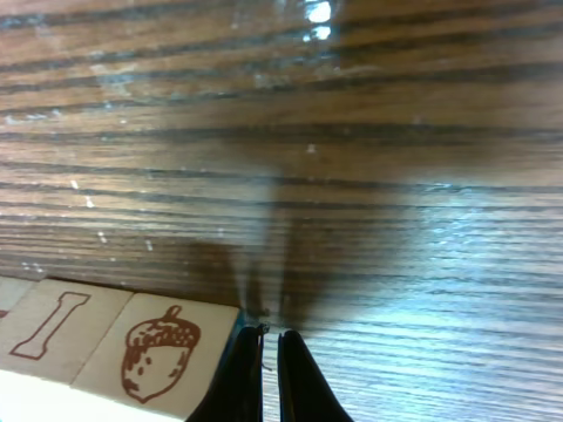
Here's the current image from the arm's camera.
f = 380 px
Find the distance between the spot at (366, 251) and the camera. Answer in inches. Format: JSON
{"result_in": 3.1}
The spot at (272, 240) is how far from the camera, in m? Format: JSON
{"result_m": 0.083}
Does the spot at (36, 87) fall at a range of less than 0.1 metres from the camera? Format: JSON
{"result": true}
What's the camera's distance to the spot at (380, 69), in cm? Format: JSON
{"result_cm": 5.7}
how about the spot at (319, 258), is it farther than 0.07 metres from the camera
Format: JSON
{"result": true}
